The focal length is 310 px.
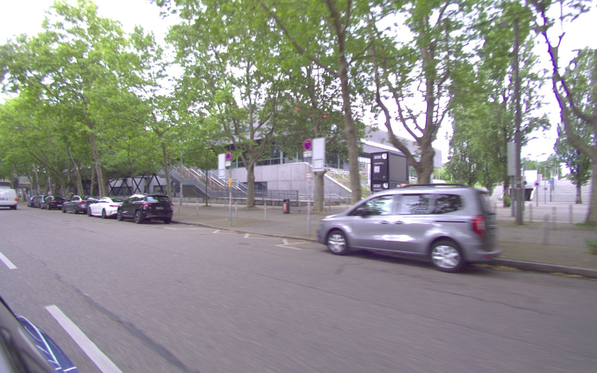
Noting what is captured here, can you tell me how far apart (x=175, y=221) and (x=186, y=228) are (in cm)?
443

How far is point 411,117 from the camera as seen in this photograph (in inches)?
823

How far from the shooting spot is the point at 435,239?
6.90m

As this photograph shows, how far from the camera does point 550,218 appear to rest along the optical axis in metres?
9.38

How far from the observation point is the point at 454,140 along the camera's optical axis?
17.8 metres

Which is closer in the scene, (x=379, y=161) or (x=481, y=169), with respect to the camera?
(x=379, y=161)

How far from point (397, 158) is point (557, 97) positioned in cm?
2394

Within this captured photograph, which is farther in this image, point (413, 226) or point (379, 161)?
point (379, 161)

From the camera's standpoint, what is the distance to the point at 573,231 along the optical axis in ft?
39.3

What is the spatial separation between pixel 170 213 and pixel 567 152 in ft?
206

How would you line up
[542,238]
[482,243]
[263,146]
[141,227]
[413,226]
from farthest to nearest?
1. [263,146]
2. [141,227]
3. [542,238]
4. [413,226]
5. [482,243]

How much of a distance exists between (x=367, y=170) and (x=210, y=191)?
2840 cm

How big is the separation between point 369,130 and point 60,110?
30.6 m

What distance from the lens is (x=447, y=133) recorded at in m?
17.4

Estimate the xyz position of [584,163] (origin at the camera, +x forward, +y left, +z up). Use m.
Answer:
(51.93, -46.58, 3.59)

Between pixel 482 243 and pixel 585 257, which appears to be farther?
pixel 585 257

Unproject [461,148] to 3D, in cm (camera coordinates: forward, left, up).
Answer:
(5372, -2765, 624)

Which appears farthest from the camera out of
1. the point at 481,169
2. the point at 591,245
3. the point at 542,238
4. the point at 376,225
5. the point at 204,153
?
the point at 481,169

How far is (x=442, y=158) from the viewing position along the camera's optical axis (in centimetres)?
5625

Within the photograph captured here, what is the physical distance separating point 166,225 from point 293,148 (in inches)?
552

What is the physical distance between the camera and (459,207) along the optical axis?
6481 mm

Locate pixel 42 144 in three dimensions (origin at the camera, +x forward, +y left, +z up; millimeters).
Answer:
(38858, 32159, 5146)

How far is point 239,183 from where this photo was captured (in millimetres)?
49447
